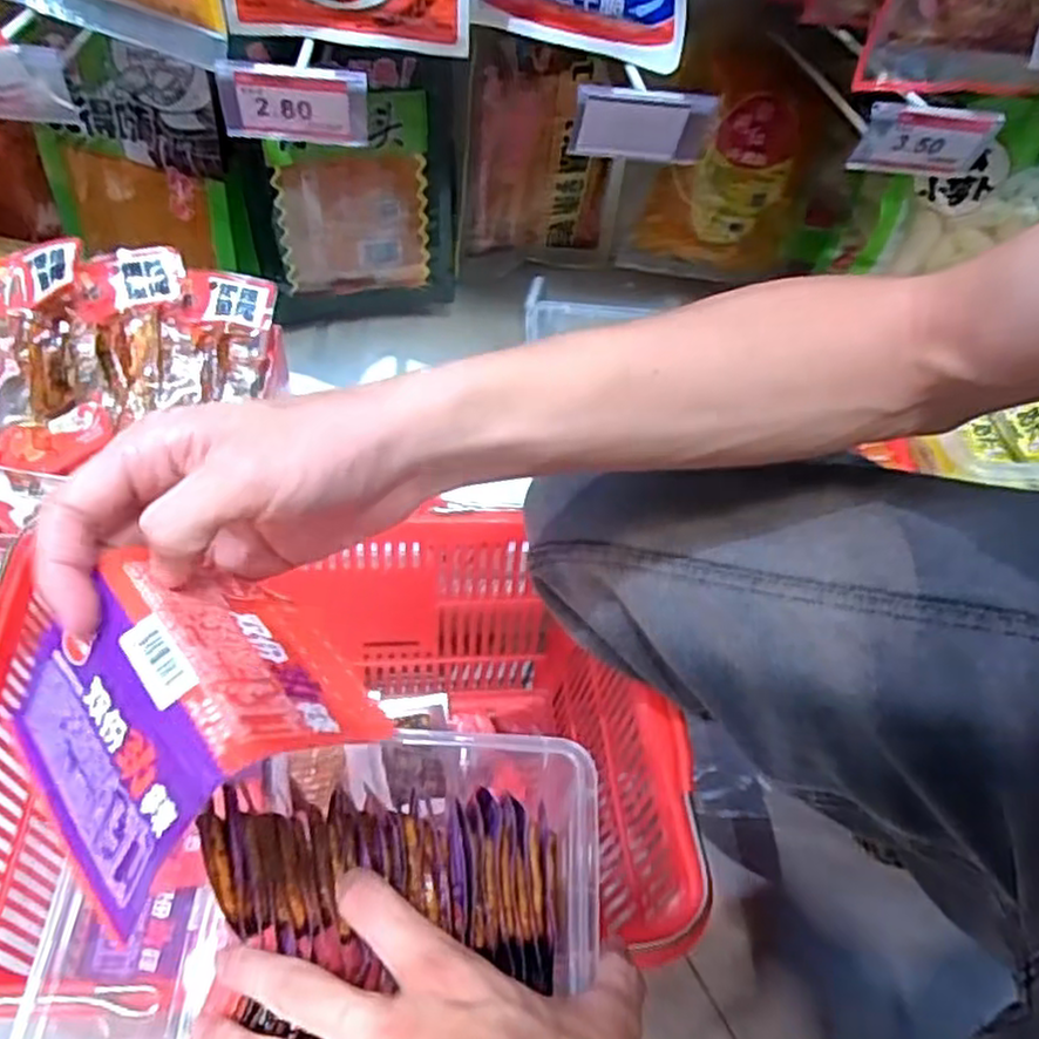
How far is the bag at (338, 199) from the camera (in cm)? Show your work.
Opposite edges: (345, 46), (345, 321)
Physical size ≈ 24.8 cm
Size in the image = 321 - 46 = 275 px
Focal length ≈ 840 px
Distance from the camera = focal length × physical size / size in the image = 840 × 24.8 / 275 = 75.8 cm
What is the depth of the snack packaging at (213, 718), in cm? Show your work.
Opposite edges: (63, 844), (326, 640)
Physical size ≈ 10.9 cm
Size in the image = √((326 - 63)² + (844 - 640)²) = 333 px
Distance from the camera = focal length × physical size / size in the image = 840 × 10.9 / 333 = 27.5 cm
